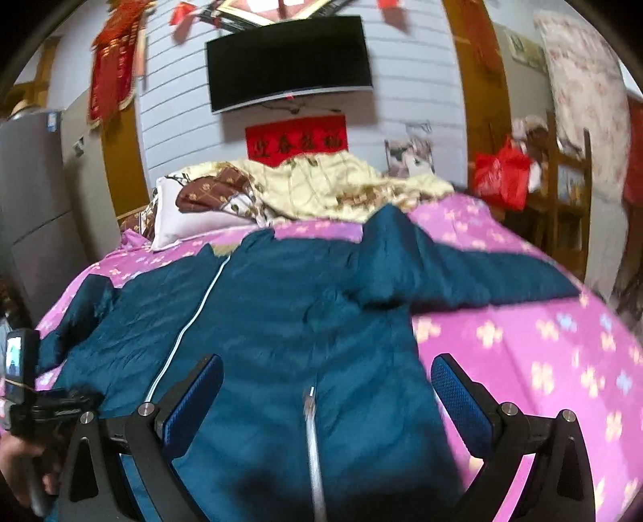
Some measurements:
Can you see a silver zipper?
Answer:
Yes.
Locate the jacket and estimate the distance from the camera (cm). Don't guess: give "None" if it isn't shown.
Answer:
column 289, row 321, 29.5 centimeters
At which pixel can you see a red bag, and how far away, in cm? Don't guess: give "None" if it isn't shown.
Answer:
column 501, row 173, 82.5 centimeters
